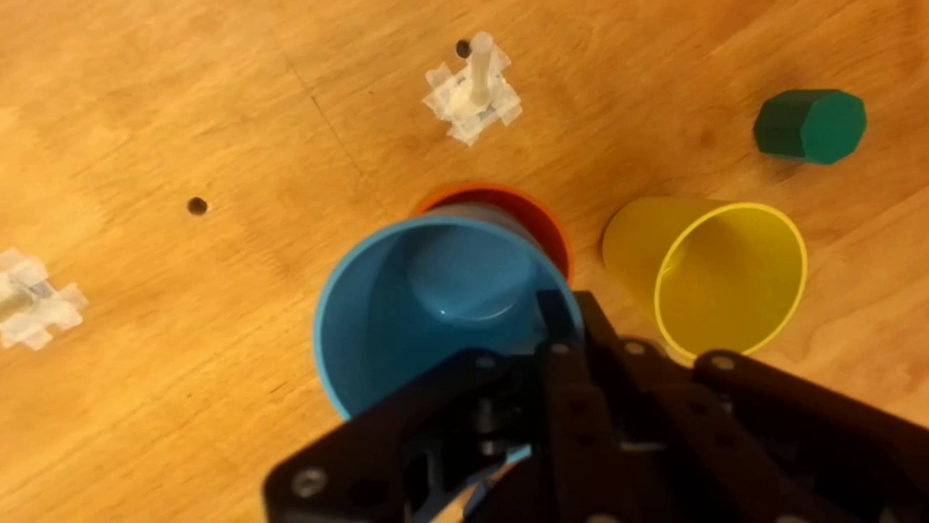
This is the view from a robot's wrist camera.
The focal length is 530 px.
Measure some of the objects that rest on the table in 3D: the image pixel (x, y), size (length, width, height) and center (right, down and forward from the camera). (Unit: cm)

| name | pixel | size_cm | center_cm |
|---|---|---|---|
| green octagonal block | [819, 126] | [3.8, 3.6, 4.1] | [19.2, -7.7, 30.2] |

